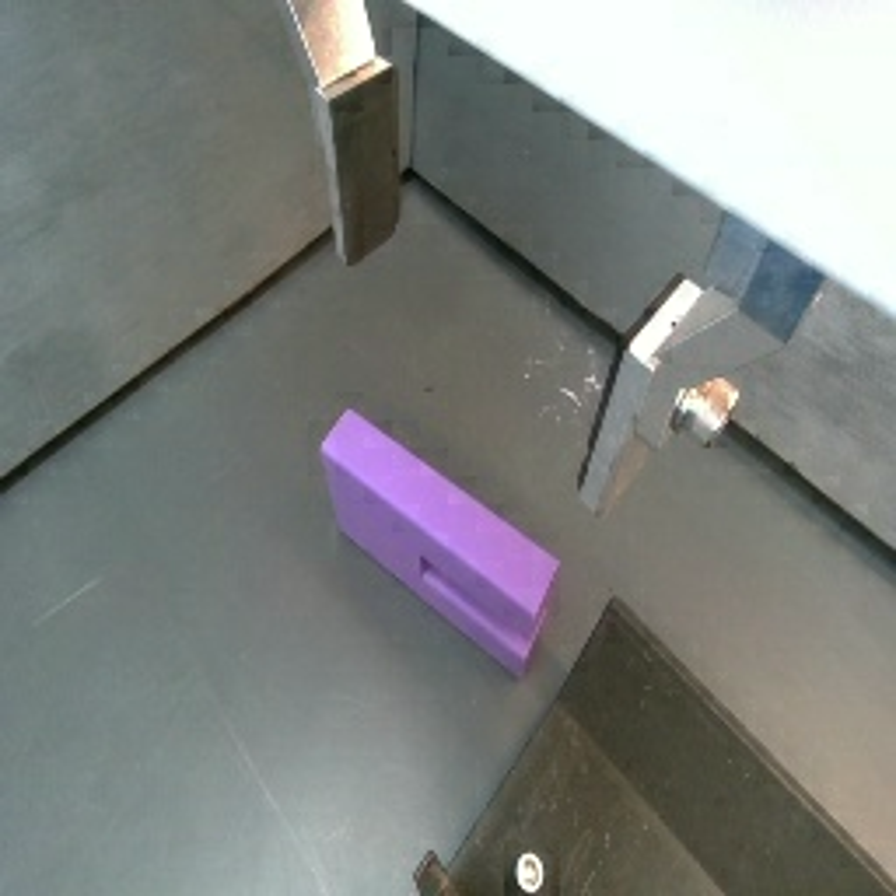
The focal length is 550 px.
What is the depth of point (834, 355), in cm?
26.0
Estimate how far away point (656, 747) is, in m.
0.203
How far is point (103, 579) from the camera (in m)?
0.258
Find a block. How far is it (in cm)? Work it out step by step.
Location: (477, 572)
Endpoints: (323, 444), (540, 621)
Size in the image = sqrt((540 - 323)^2 + (621 - 444)^2) = 280 px
Physical size: about 10.1 cm
Depth = focal length * physical size / size in the image = 550 * 10.1 / 280 = 19.8 cm
